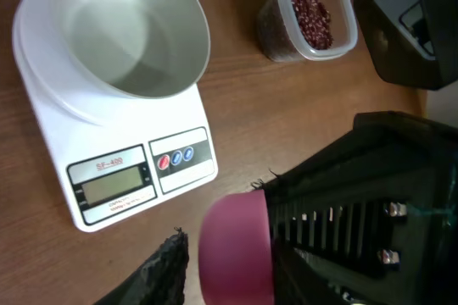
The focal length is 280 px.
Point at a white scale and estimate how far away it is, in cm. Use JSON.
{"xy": [131, 144], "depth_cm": 25.8}
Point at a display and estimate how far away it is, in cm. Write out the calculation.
Position in the image: (125, 180)
Edges: (85, 195), (140, 174)
Apparent span = √((140 − 85)² + (195 − 174)²) = 59 px
Physical span ≈ 5.0 cm
Distance from the camera = focal length × physical span / apparent span = 280 × 5.0 / 59 = 23.7 cm
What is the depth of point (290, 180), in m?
0.113
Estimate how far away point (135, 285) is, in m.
0.060
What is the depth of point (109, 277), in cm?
25.6
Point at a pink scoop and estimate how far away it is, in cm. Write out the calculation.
Position in the image: (236, 267)
Edges: (199, 251), (270, 247)
Apparent span = √((270 − 199)² + (251 − 247)²) = 71 px
Physical span ≈ 2.3 cm
Distance from the camera = focal length × physical span / apparent span = 280 × 2.3 / 71 = 9.1 cm
